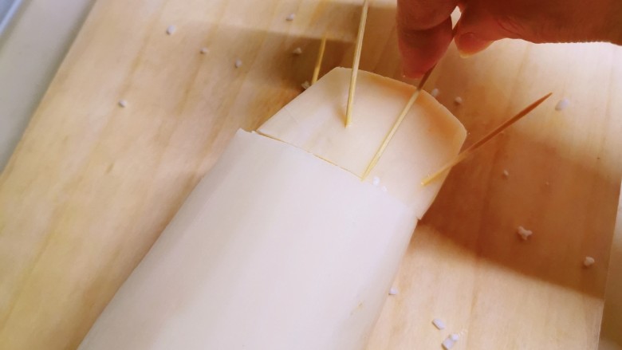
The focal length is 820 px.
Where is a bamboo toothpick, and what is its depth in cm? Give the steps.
Pixel: (483, 140)
Opposite edges: (421, 183), (552, 92)
Apparent span = sqrt((552 - 421)**2 + (183 - 92)**2) = 160 px
Real span ~ 5.0 cm
Distance = focal length * real span / apparent span = 820 * 5.0 / 160 = 25.6 cm
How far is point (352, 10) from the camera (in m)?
0.310
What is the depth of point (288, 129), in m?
0.251
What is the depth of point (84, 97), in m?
0.294
